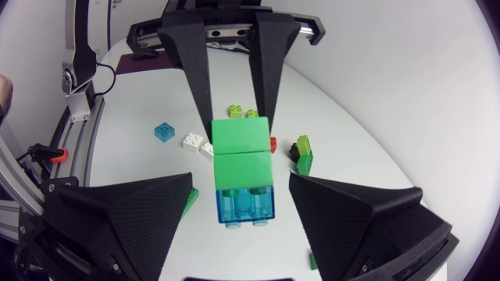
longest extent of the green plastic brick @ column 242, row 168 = 3.0 centimetres
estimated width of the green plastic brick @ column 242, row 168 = 1.8 centimetres
